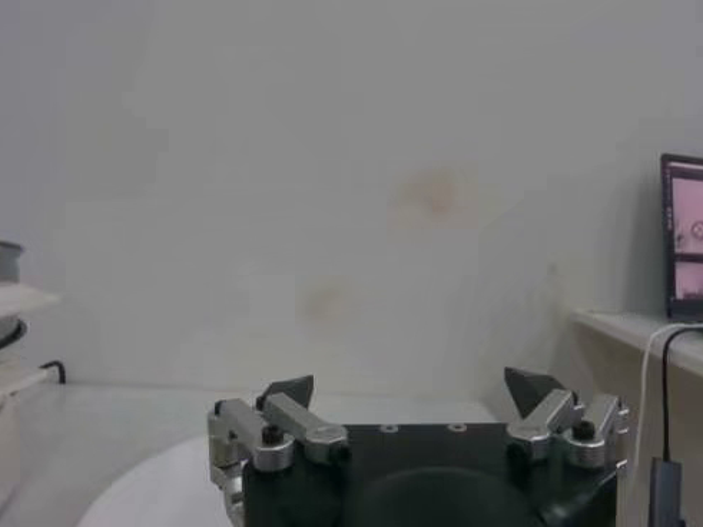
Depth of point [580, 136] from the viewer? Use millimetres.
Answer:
696
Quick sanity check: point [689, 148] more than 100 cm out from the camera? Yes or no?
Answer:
No
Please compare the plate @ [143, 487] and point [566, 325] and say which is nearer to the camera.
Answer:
plate @ [143, 487]
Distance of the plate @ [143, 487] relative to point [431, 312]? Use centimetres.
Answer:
43.7
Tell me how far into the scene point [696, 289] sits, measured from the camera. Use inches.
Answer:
25.6
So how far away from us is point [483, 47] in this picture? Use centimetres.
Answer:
67.7
